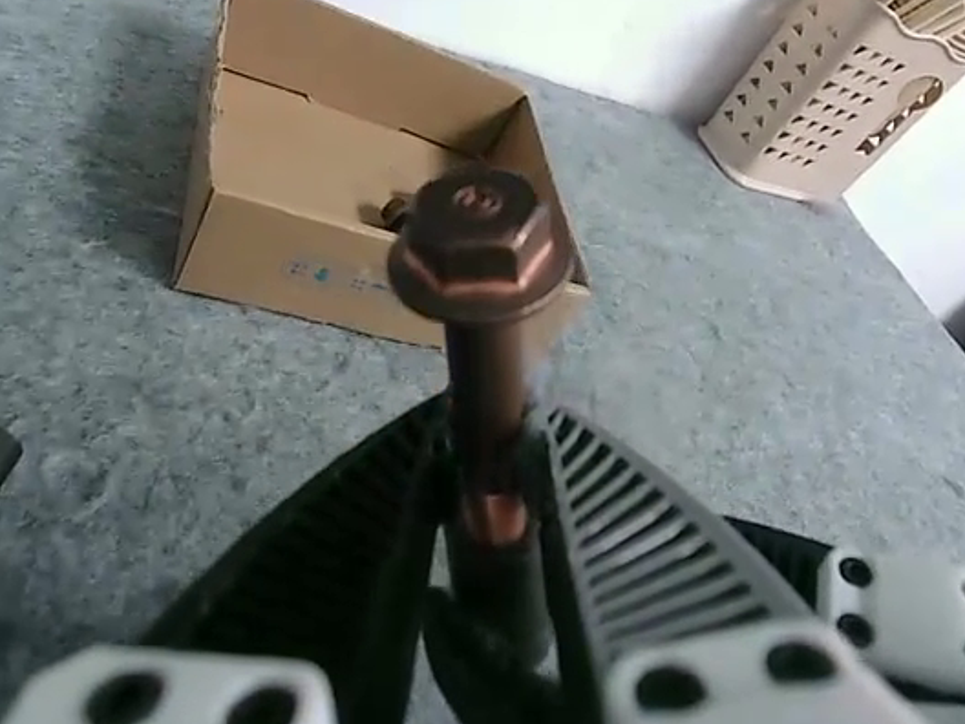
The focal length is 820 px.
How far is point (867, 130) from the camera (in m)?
0.626
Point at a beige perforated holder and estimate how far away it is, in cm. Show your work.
Pixel: (848, 83)
Edges: (766, 190), (896, 18)
Size in the image = sqrt((896 - 766)**2 + (190 - 18)**2) = 216 px
Actual size ~ 15.0 cm
Distance = focal length * actual size / size in the image = 820 * 15.0 / 216 = 56.9 cm
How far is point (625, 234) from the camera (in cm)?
48.6
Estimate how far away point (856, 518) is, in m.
0.407
